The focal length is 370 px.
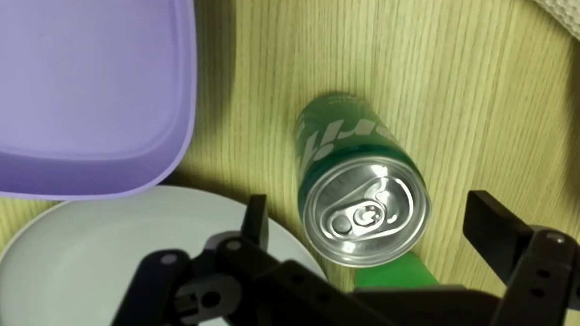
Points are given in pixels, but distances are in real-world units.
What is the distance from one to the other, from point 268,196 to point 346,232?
0.118 m

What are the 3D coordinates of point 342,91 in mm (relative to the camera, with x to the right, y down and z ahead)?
(34, -46, 237)

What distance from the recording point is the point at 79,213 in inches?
10.44

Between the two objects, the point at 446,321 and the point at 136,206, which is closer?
the point at 446,321

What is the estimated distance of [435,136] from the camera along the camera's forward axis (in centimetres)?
25.1

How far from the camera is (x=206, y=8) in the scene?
0.713 ft

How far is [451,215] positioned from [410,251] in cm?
4.2

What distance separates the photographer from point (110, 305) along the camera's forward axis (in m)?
0.302

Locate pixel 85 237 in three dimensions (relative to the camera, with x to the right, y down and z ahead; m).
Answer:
(-0.150, 0.055, 0.274)

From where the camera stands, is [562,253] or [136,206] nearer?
[562,253]

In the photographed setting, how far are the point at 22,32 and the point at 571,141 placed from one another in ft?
1.172

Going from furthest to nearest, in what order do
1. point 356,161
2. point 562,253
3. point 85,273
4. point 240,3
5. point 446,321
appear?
point 85,273 → point 240,3 → point 356,161 → point 562,253 → point 446,321

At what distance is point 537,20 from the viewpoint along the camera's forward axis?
22.4 cm

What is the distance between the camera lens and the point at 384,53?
229 millimetres

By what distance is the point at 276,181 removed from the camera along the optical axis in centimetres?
26.2

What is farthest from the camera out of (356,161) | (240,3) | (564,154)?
(564,154)

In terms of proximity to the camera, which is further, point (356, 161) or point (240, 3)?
point (240, 3)

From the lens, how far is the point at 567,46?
0.229 metres

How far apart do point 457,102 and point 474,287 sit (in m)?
0.162

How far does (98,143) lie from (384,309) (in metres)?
0.221

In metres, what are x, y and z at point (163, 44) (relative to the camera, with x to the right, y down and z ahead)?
(-0.075, -0.071, 0.223)

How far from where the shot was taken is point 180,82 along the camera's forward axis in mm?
231

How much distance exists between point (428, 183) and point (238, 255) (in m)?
0.194
